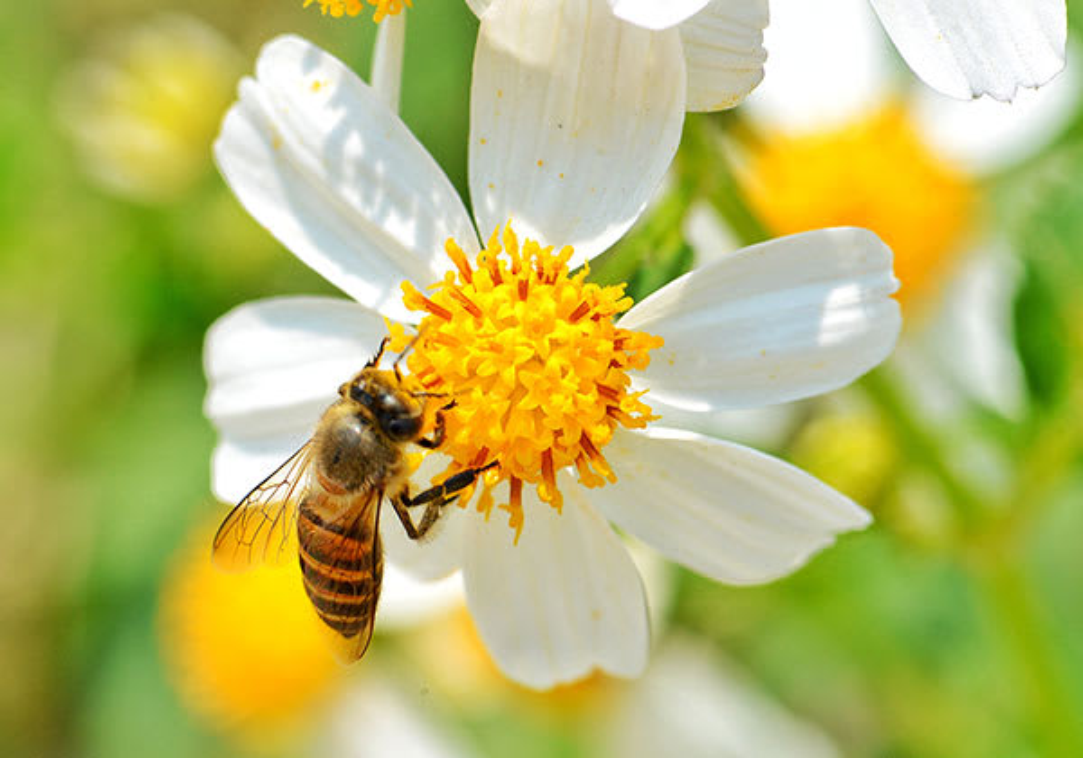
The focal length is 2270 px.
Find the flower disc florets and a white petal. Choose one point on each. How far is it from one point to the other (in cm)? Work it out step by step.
Flower disc florets: at (527, 367), depth ≈ 9.2 cm
White petal: at (338, 177), depth ≈ 9.5 cm
Gap across the image ≈ 1.1 cm
Depth gap = 9.5 - 9.2 = 0.3 cm
Total distance = √(gap across the image² + depth gap²) = √(1.1² + 0.3²) = 1.1 cm
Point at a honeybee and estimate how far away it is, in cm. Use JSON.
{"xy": [343, 499], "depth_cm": 9.8}
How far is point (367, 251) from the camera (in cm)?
9.6
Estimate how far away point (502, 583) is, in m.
0.096
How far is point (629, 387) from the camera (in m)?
0.091
